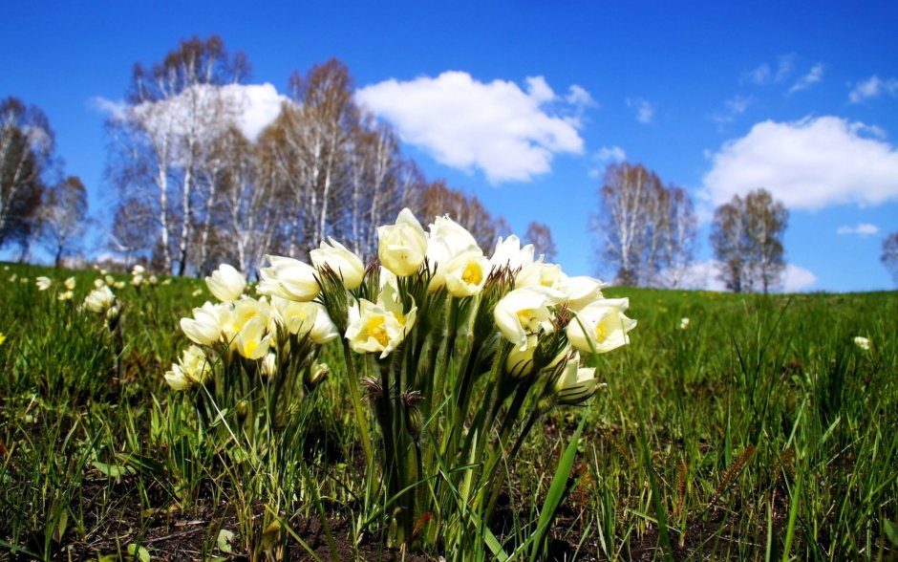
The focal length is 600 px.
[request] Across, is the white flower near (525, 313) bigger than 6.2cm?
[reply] nope
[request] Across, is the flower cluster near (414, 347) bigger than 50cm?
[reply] nope
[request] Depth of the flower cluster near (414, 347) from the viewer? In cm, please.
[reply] 42.7
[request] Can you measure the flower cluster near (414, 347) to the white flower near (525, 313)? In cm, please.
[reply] 8.5
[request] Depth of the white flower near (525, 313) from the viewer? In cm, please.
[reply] 39.8
